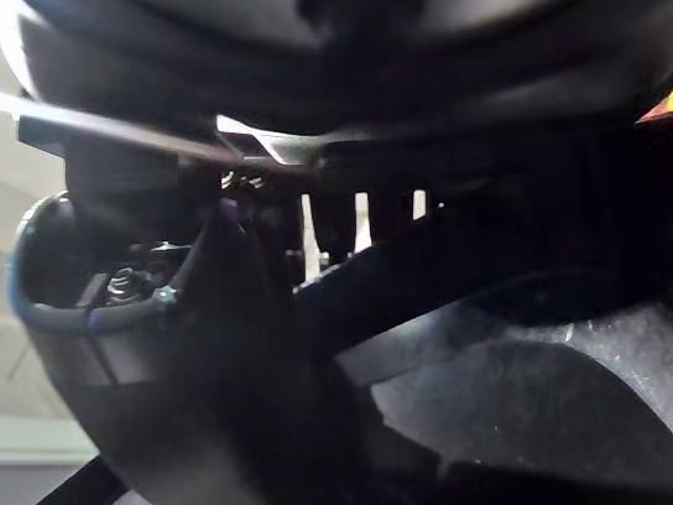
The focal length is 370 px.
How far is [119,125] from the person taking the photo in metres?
0.052

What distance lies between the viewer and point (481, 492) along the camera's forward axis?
0.068 m

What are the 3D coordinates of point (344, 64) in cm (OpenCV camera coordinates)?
(0.2, -3.9, 7.8)

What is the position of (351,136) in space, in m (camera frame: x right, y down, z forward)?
(0.003, -0.025, 0.081)

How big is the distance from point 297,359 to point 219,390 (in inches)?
0.70

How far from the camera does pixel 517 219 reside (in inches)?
2.72

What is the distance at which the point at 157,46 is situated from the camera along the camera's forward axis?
0.074 meters

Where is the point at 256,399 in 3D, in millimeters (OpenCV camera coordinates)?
(-13, 25, 62)

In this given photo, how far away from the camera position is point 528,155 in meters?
0.068

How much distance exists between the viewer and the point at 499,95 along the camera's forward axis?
2.95 inches

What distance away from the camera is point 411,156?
0.239 ft

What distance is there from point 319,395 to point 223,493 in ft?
0.079

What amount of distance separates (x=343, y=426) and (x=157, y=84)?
82 mm

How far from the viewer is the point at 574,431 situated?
72 millimetres

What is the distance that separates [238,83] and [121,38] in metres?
0.023

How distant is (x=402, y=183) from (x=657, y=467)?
64 mm

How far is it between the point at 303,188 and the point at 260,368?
0.100 feet

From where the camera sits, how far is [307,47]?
77mm
